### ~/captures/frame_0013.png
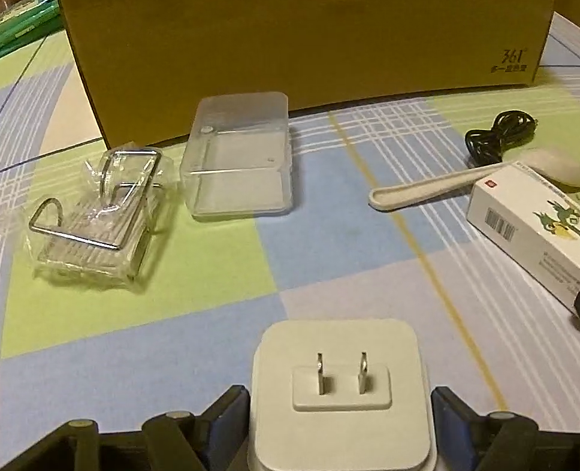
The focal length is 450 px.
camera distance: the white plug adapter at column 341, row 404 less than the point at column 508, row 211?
Yes
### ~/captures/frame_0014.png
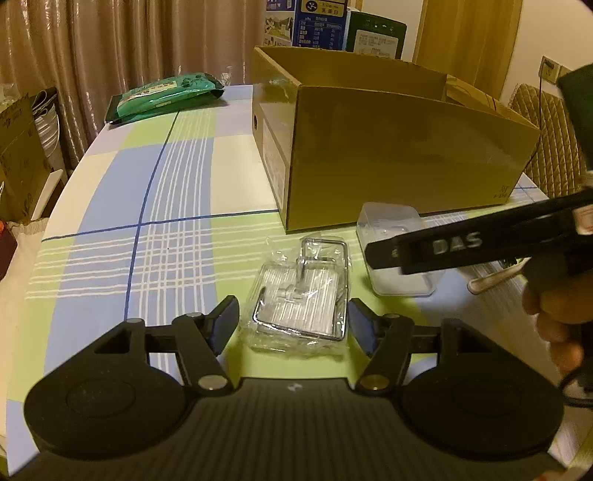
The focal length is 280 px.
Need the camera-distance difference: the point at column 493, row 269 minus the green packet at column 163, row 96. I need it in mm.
-170mm
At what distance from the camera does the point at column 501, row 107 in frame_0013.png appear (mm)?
299mm
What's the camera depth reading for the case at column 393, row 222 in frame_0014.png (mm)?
227mm
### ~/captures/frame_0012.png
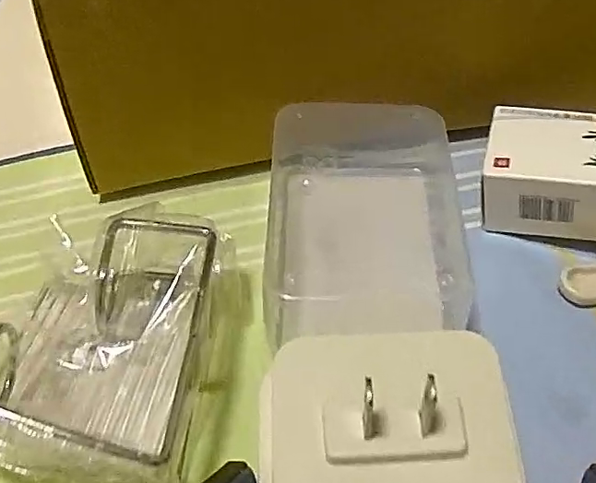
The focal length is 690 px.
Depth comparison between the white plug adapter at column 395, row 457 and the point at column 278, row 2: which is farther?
The point at column 278, row 2
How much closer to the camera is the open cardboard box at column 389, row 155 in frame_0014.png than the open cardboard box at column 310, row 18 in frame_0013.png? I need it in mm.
39mm
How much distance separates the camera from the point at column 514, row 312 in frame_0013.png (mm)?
181mm
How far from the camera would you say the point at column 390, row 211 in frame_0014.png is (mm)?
234mm
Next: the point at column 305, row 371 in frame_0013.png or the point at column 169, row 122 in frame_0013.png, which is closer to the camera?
The point at column 305, row 371 in frame_0013.png
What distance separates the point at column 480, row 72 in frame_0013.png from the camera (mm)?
302mm
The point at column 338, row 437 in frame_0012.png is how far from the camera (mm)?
144mm
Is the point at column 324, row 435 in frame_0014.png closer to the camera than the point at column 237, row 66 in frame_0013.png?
Yes
